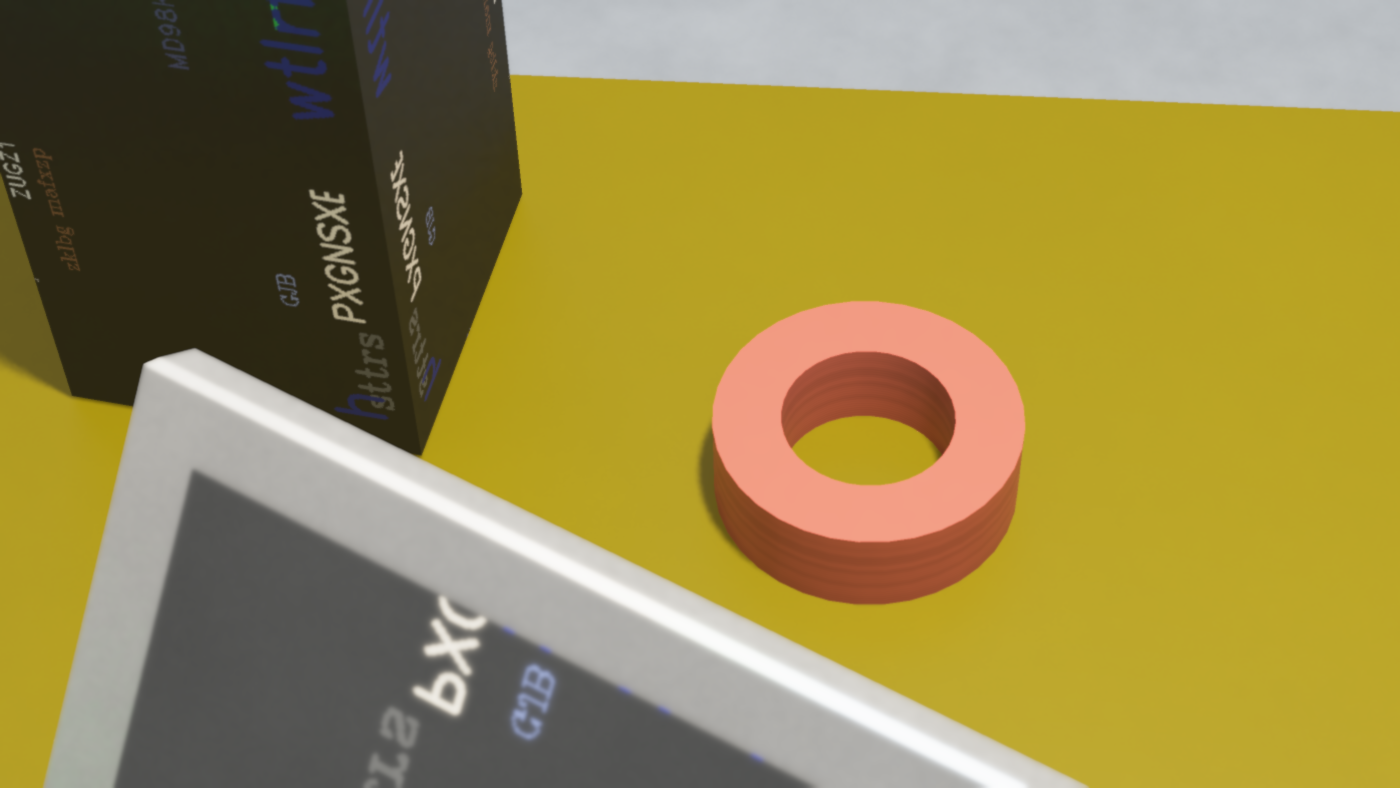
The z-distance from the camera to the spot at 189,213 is 0.457 m.
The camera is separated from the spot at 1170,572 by 0.475 m.
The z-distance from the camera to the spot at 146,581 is 0.275 m.
